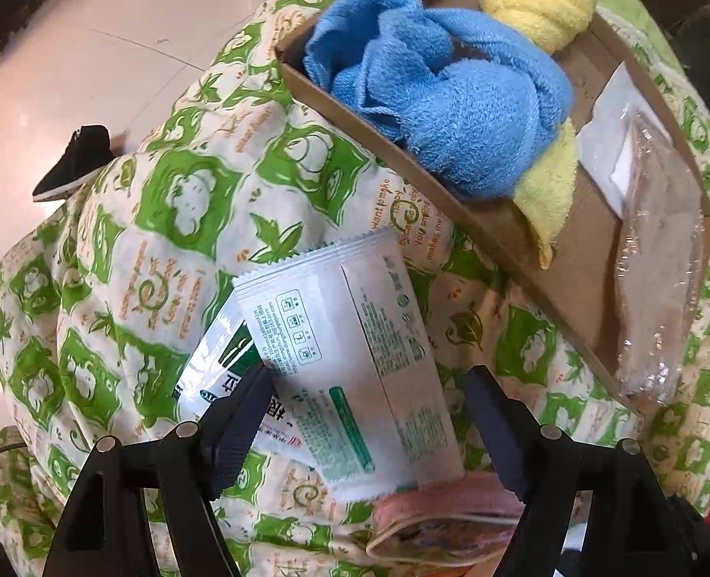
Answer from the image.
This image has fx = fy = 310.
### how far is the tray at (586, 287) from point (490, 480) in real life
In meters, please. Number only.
0.125

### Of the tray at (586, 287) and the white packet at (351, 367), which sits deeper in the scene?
tray

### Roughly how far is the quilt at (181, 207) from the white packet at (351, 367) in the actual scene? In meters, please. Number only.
0.091

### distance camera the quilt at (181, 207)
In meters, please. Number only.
0.106

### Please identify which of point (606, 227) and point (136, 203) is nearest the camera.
point (136, 203)

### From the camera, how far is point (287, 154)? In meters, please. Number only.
0.111

